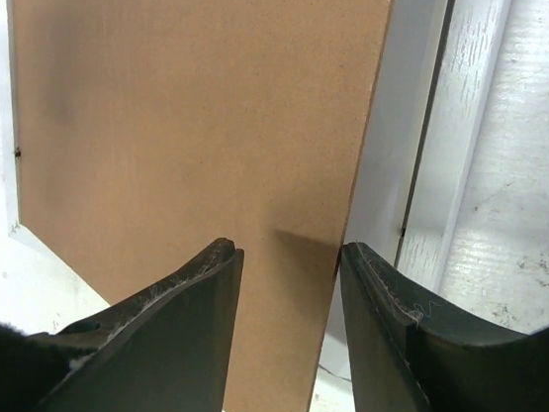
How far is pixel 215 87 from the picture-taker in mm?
182

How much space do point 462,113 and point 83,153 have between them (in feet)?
0.759

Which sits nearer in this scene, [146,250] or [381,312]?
[381,312]

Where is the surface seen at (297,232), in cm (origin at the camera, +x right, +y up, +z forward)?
(0.9, -1.0, 15.9)

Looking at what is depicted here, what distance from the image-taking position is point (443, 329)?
7.1cm

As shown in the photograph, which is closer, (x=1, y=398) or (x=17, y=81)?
(x=1, y=398)

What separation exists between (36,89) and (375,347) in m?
0.336

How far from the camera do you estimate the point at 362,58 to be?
13.1 centimetres

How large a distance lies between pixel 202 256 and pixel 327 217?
48 mm

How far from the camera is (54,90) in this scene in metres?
0.305

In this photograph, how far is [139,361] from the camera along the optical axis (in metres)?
0.062

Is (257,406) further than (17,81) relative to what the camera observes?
No

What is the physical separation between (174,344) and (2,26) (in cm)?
39.5

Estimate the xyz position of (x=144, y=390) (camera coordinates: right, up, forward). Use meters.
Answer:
(-0.019, -0.027, 0.064)

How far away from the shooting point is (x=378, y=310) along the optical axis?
0.088 meters

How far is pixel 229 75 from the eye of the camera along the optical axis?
174mm

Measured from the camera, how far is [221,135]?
0.601ft

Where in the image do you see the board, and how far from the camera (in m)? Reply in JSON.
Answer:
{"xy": [197, 106], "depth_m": 0.192}
